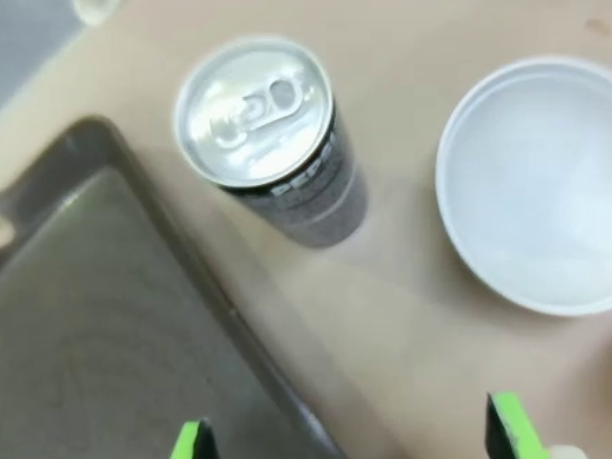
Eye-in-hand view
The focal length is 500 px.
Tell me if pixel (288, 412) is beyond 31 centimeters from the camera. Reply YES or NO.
NO
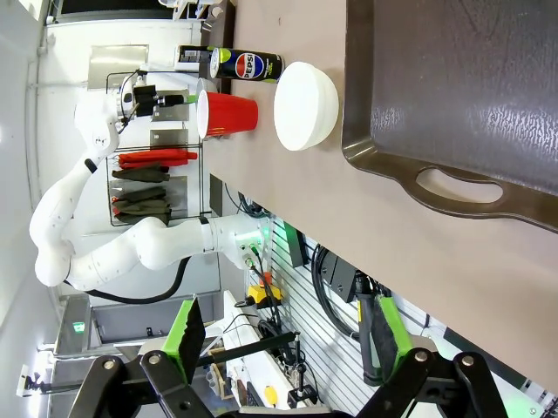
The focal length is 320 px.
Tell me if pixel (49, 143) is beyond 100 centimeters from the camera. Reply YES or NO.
YES
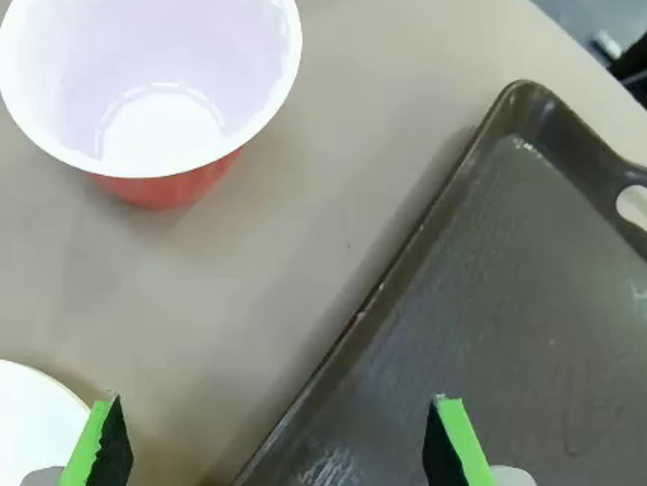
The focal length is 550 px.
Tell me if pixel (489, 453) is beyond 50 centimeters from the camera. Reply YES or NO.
NO
